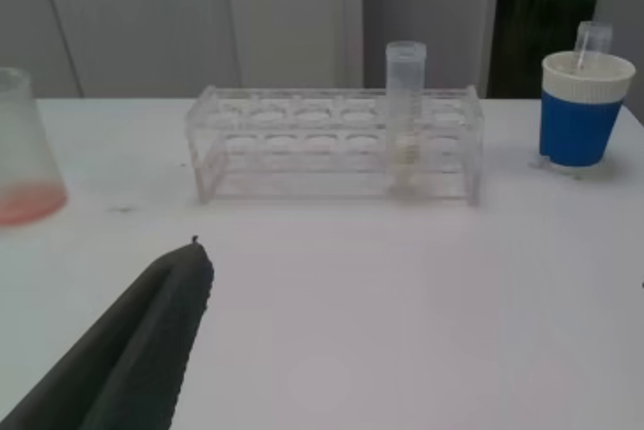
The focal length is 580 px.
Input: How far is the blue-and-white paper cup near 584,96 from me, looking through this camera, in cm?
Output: 47.9 centimetres
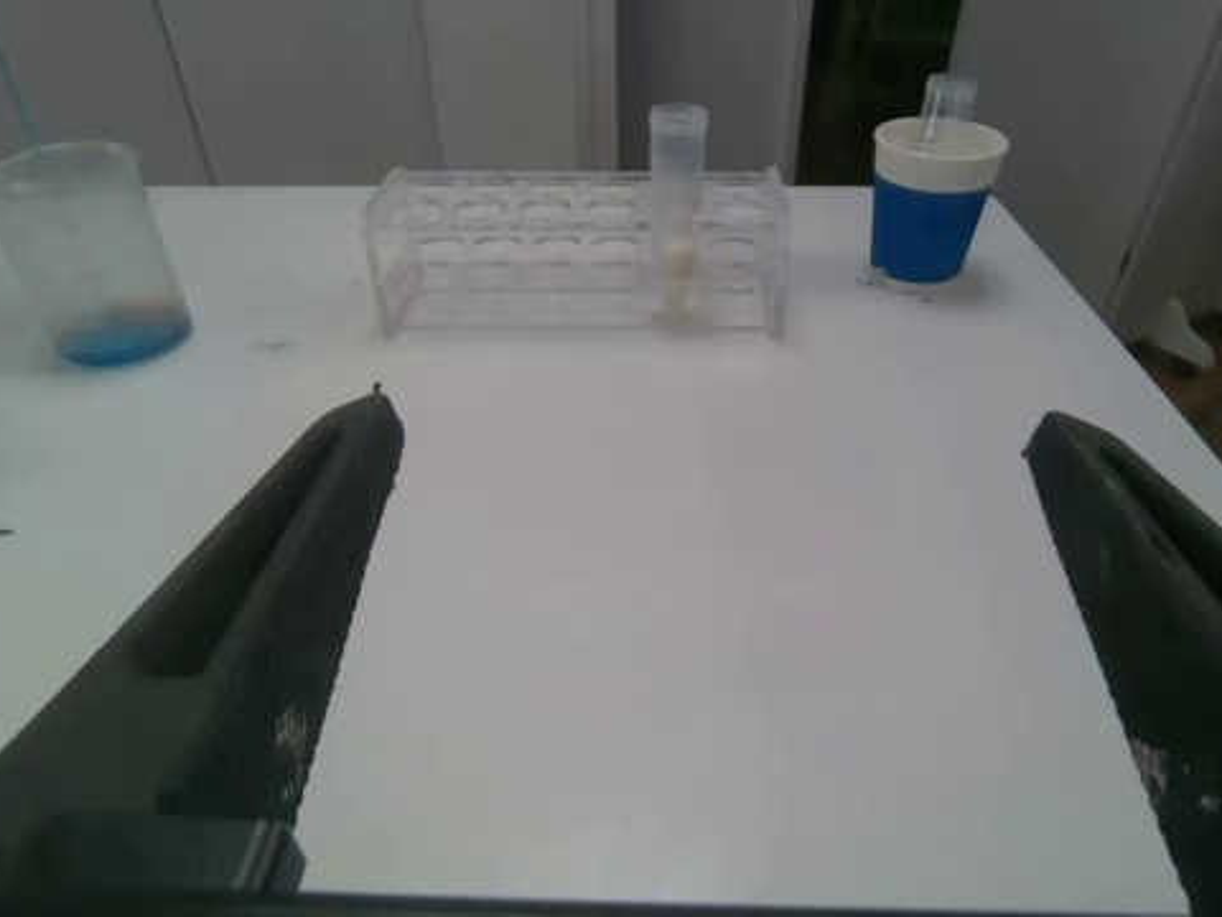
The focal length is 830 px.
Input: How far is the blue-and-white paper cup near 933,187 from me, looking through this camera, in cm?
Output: 48.1 centimetres
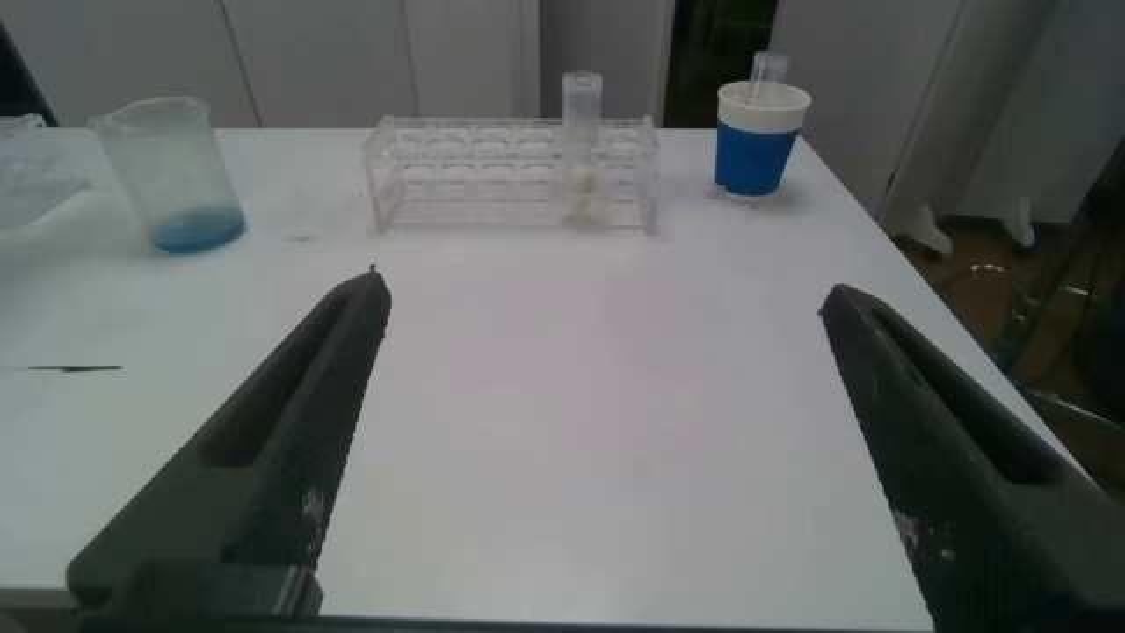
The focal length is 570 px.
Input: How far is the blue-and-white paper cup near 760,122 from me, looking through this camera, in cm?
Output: 47.6 centimetres
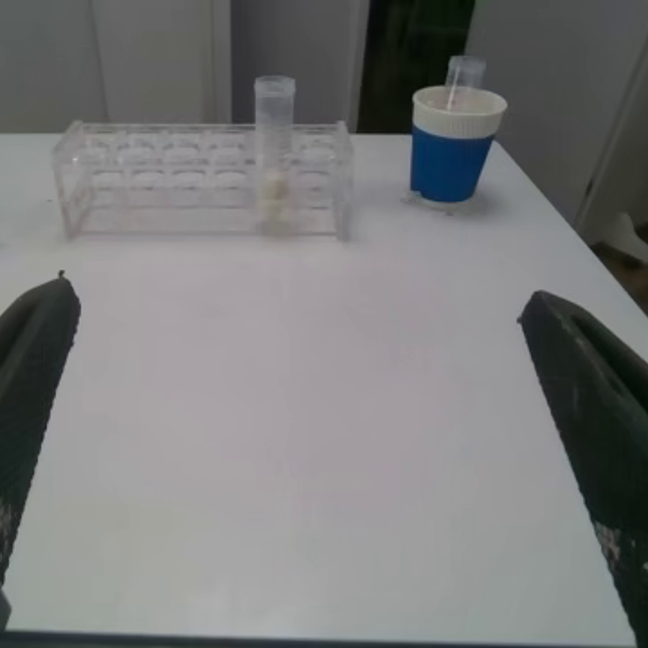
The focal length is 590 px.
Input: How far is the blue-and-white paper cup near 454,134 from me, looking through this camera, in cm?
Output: 48.3 centimetres
